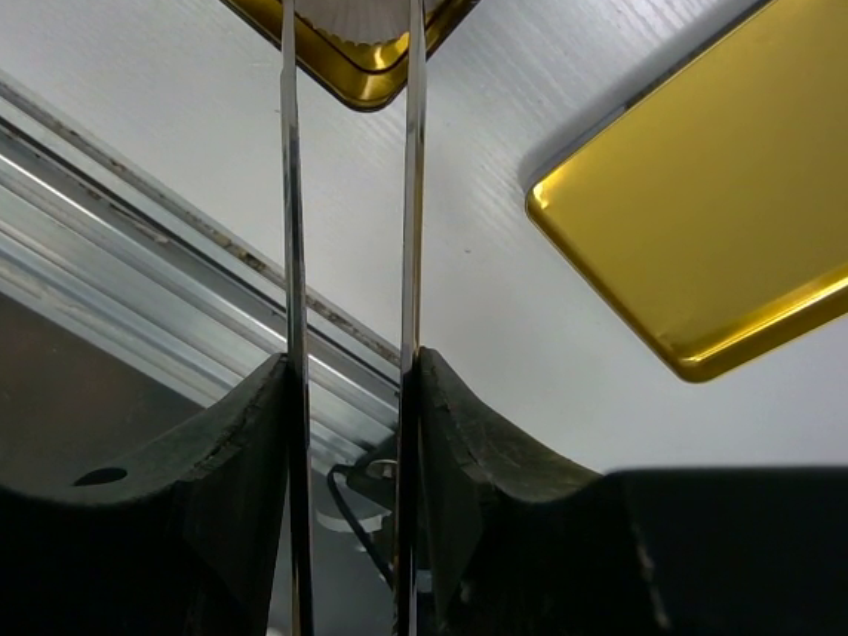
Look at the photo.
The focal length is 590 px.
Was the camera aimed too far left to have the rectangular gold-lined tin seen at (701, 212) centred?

yes

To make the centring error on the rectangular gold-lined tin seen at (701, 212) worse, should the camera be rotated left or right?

left

